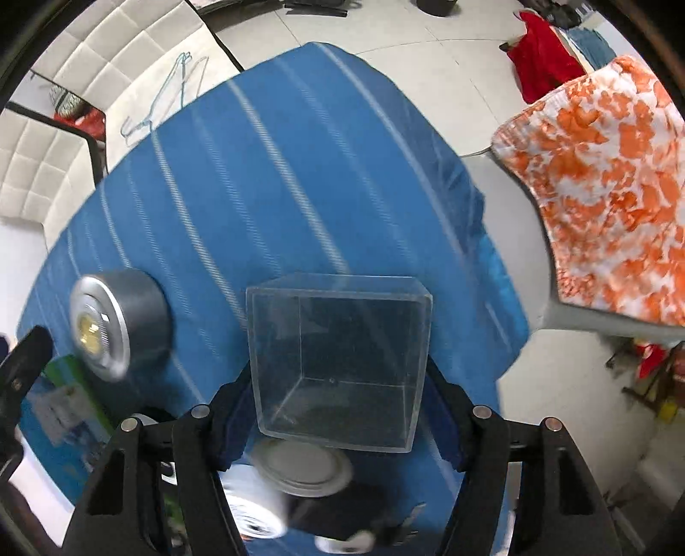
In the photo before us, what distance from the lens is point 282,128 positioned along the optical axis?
131mm

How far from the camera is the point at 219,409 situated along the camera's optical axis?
0.076 metres

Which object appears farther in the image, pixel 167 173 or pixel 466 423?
pixel 167 173

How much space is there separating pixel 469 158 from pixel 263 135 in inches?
16.88

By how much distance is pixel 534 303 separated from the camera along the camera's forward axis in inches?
17.54

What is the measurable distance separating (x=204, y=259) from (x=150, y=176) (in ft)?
0.256

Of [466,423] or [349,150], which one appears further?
[349,150]

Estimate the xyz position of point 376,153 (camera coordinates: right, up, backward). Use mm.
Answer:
(19, 77, -134)

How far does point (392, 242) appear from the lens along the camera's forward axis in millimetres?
140

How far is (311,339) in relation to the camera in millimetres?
135

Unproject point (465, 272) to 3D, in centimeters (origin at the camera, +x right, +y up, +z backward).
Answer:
(7.1, 1.1, -14.3)

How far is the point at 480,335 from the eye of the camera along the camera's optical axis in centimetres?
14.8

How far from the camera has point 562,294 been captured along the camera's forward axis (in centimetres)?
40.3

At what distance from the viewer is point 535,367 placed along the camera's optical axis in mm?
837

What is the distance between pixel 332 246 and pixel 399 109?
0.333 feet

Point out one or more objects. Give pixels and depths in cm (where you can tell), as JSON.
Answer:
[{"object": "blue striped tablecloth", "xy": [266, 180], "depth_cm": 13.6}, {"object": "orange-patterned cushion", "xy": [609, 184]}, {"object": "blue cardboard box", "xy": [63, 405]}, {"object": "clear plastic cube box", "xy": [337, 359]}, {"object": "round silver puck light", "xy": [116, 317], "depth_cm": 10.3}, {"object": "round grey lid", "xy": [303, 464], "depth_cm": 14.0}]

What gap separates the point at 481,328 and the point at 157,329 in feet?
0.653

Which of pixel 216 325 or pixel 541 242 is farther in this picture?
pixel 541 242
